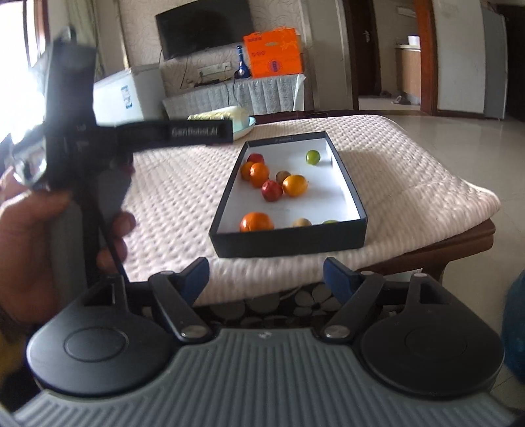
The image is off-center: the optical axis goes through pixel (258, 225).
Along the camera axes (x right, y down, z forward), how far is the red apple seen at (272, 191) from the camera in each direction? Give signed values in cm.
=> (0.9, -1.4, 35.1)
